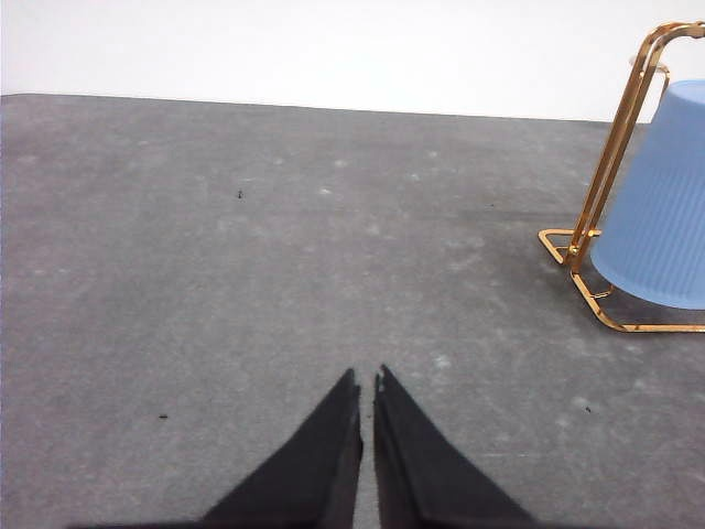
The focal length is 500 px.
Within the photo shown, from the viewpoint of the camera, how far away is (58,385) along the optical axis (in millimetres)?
256

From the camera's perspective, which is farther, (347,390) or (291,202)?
(291,202)

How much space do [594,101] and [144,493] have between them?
0.718m

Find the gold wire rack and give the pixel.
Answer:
(616, 143)

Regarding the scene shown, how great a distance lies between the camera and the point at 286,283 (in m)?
0.343

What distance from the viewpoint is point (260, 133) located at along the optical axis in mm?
587

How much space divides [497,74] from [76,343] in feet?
1.961

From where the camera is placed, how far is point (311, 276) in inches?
13.90

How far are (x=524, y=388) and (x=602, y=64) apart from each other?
0.569 m

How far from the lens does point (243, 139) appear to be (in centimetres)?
56.9

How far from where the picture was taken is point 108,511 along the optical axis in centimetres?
20.3

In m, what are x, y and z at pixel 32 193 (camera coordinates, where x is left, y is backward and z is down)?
(0.280, -0.421, -0.059)

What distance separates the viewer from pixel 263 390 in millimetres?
263

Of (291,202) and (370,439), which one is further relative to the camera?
(291,202)

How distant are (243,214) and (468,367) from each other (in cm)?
23.1

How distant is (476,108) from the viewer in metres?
0.698

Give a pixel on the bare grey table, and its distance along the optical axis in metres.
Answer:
(220, 276), 0.345 metres

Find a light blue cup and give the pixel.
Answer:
(661,211)

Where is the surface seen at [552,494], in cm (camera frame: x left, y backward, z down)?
(-8.3, -22.6, 10.3)

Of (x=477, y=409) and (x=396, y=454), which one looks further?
(x=477, y=409)
